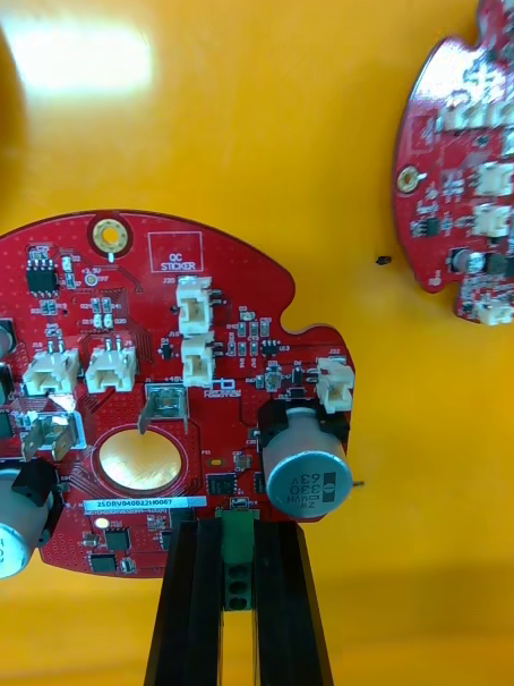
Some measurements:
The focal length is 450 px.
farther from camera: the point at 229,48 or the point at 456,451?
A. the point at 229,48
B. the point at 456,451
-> B
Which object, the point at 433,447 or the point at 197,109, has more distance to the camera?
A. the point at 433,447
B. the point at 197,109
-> A
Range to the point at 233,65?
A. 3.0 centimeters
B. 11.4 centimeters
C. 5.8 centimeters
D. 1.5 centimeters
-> B
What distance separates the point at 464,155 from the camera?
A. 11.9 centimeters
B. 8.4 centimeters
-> A
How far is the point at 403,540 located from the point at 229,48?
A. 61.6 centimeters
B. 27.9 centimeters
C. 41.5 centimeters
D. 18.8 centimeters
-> D
